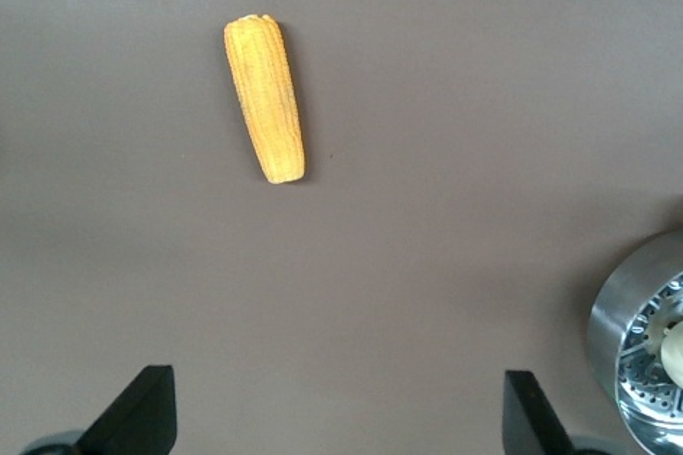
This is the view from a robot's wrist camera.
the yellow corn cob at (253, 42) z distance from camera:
19.3 inches
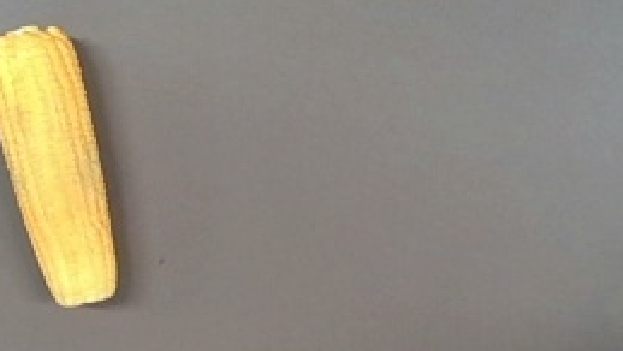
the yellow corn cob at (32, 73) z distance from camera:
19.3 inches
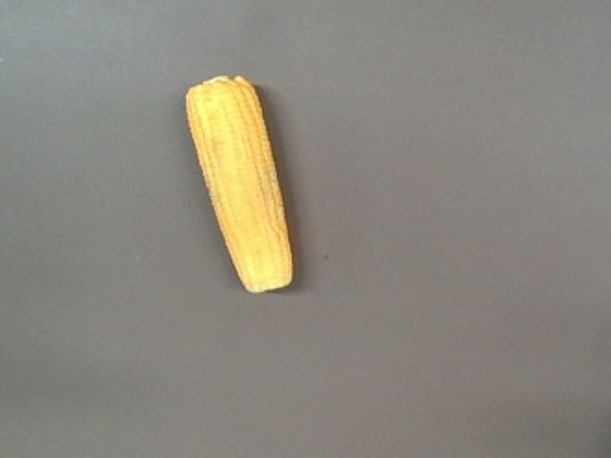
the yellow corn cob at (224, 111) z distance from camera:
19.2 inches
